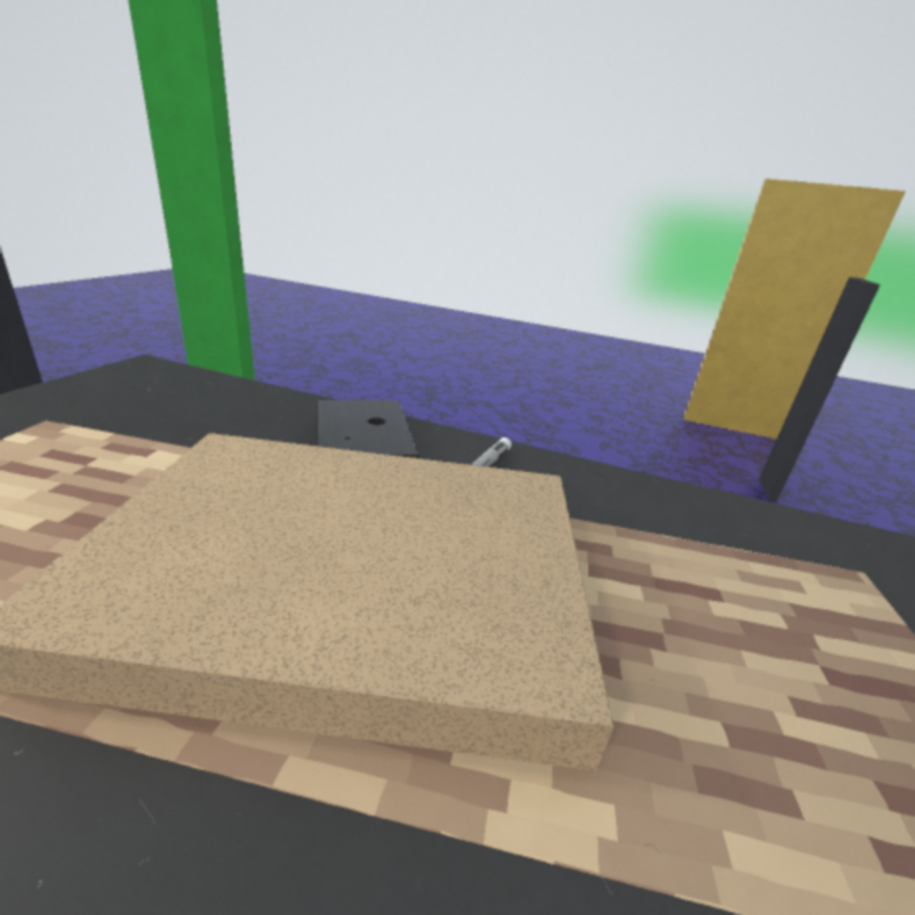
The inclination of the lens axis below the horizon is 28 deg.
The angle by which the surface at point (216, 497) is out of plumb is 90 deg.
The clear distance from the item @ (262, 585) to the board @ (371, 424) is 10 mm.
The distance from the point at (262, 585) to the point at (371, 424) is 230 mm.
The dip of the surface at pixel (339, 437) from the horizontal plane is 0 deg.
